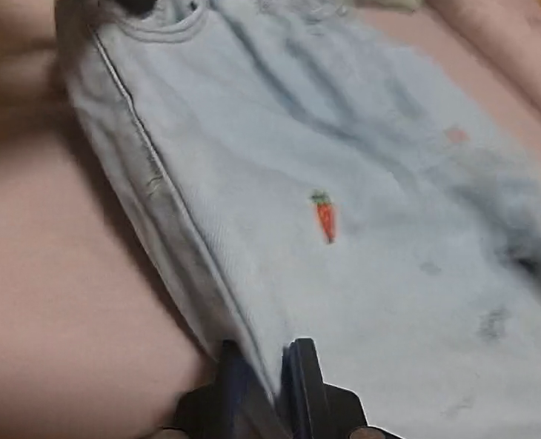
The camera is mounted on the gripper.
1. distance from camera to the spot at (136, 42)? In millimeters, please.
It's 148 millimeters away.
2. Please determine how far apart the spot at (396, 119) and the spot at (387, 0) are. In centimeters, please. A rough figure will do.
They're about 25 centimeters apart.
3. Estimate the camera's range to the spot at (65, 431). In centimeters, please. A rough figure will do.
9 centimeters from the camera.
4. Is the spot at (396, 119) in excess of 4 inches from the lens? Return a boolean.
True
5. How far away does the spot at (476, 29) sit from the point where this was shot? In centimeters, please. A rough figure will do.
Roughly 49 centimeters from the viewpoint.
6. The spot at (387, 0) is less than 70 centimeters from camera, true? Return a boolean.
True
